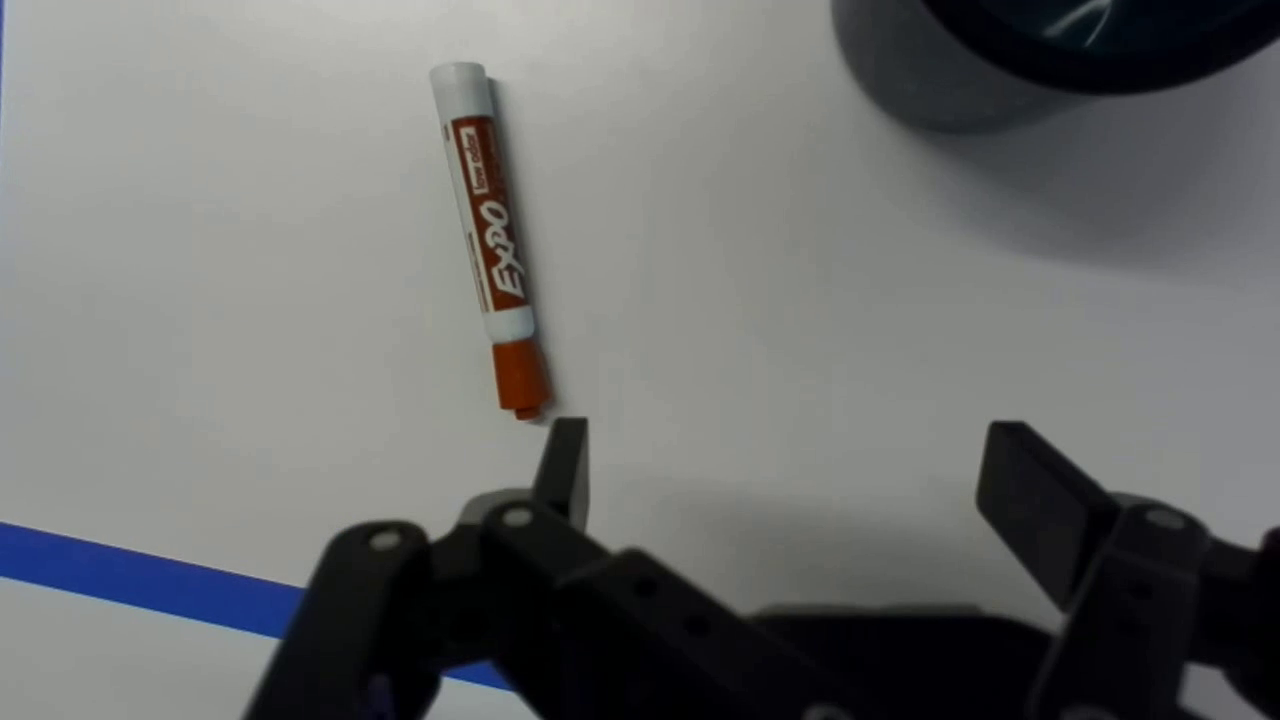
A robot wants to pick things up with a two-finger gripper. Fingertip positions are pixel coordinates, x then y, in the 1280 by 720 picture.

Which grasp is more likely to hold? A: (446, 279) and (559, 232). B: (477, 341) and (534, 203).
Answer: A

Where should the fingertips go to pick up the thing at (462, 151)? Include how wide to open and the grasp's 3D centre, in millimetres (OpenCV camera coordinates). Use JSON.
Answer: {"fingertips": [[448, 259], [552, 237]], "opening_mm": 38, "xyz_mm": [-50, -40, 256]}

